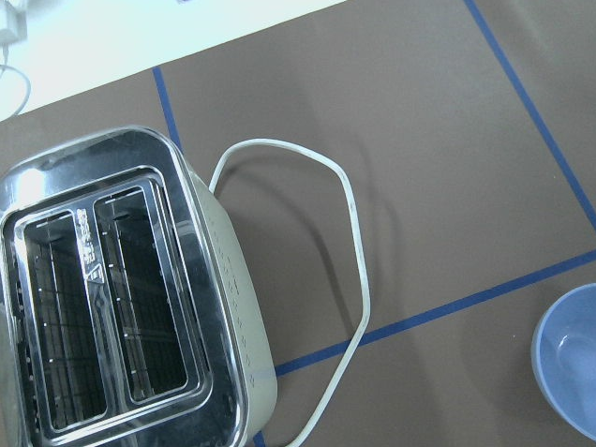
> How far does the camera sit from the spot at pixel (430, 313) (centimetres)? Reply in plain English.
From the viewpoint of this photo, the spot at pixel (430, 313) is 44.9 cm away.
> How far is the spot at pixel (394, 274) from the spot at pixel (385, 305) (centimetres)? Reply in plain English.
The distance of the spot at pixel (394, 274) from the spot at pixel (385, 305) is about 3.6 cm.
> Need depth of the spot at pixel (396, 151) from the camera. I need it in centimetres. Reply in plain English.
The spot at pixel (396, 151) appears at a camera distance of 50.9 cm.
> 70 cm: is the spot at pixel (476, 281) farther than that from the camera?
Nope.
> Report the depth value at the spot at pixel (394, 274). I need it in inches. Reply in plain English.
The z-distance from the camera to the spot at pixel (394, 274) is 18.3 in.
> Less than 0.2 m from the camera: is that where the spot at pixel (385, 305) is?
Nope.
